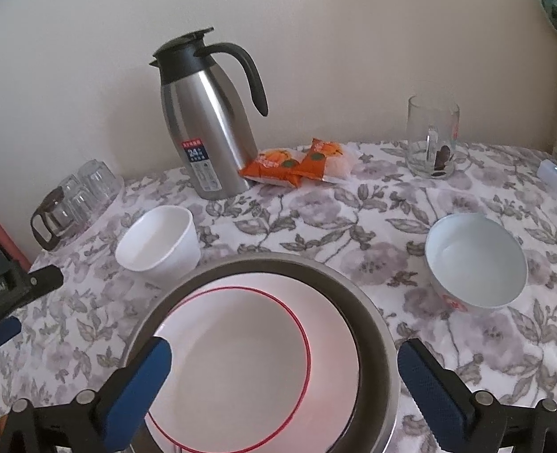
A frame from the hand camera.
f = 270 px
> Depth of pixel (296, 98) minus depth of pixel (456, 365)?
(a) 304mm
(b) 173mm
a
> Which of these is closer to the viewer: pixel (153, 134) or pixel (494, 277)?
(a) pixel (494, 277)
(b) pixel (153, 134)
a
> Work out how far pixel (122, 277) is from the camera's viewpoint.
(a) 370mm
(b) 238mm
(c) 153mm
a
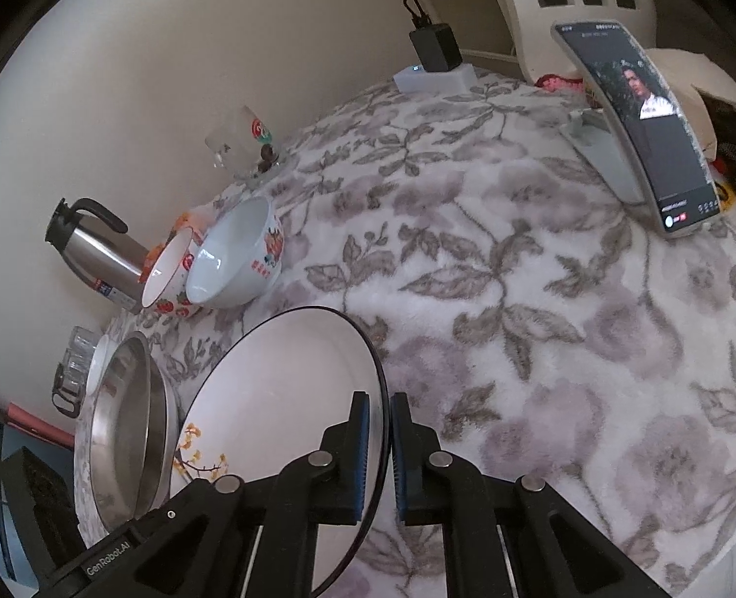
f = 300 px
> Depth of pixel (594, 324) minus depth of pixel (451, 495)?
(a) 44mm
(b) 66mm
b
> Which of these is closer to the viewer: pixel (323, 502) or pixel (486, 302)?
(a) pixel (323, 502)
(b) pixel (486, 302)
a
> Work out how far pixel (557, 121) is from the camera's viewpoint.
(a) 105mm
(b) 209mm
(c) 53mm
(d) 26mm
b
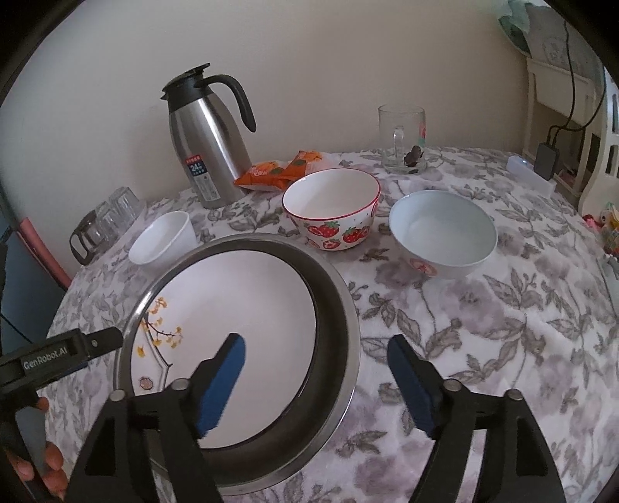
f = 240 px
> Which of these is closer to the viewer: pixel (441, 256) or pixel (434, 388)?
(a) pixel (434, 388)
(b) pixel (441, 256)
a
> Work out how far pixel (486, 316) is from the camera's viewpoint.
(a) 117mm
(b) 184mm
b
